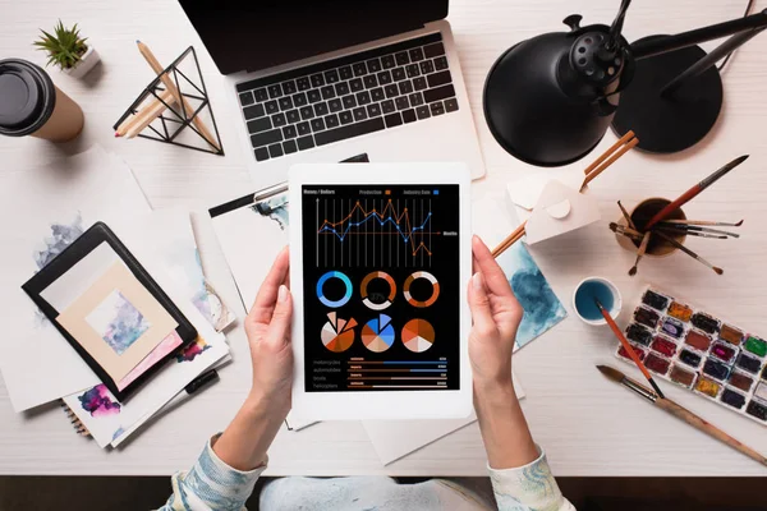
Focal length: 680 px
What's the distance to the jar of paintbrushes located at (670, 225) from the camera position? Use cm. Round it.
76 centimetres

Distance of the paintbrush located at (694, 192) from the lens? Use cm. Round it.
70 centimetres

How far is the tablet located at (381, 291) from me, looking through this camera? Use cm. Round it.
72 centimetres

Find the depth of the laptop keyboard located at (347, 97). Use cm. Round it.
79 centimetres

What depth would a depth sensor at the camera report for pixel (453, 313)? Use cm. Round it.
72 centimetres

How far does the camera sit from pixel (91, 344)? Use cm. Round it.
81 centimetres

How far is the laptop keyboard located at (347, 97) away from pixel (453, 313)? Use cm. Round it.
28 centimetres

